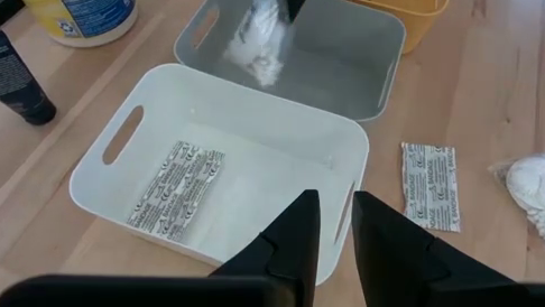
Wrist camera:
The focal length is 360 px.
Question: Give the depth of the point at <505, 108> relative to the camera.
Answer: Close to 39.8 cm.

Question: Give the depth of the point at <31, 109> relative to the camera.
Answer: Close to 36.2 cm.

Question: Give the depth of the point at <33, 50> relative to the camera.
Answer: Close to 42.7 cm.

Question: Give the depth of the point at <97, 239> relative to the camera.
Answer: Close to 32.8 cm.

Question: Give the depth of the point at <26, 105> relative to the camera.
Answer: Close to 35.7 cm.

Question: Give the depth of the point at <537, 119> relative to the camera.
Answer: Close to 39.2 cm.

